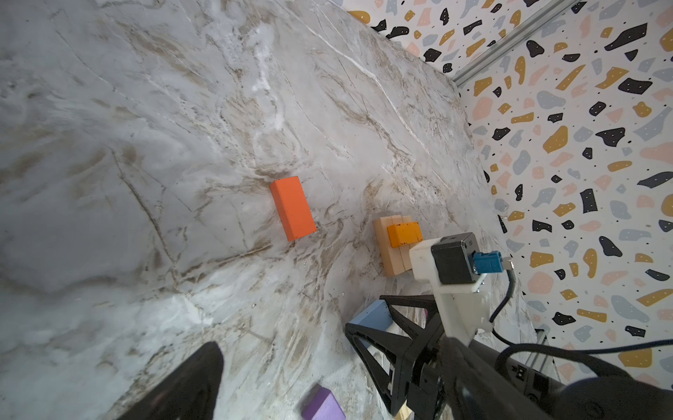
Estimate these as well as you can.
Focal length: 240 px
How far is the yellow-orange block located at x=404, y=235 away from the tower located at x=393, y=260? Answer: Roughly 3.5 cm.
Tell me the distance from the viewpoint to the tower located at x=393, y=260. Answer: Roughly 32.1 cm.
At what distance from the camera does the surface at x=438, y=151 appear? Answer: Roughly 52.8 cm.
